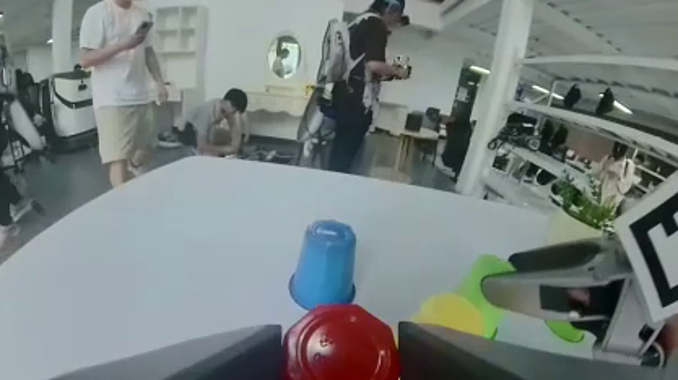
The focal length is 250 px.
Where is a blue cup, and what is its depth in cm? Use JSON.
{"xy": [321, 280], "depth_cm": 22.3}
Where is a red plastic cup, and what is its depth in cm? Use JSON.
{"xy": [343, 358], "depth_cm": 8.2}
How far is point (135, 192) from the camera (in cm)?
39.3
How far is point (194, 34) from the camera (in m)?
2.84
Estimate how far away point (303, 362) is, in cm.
8.2
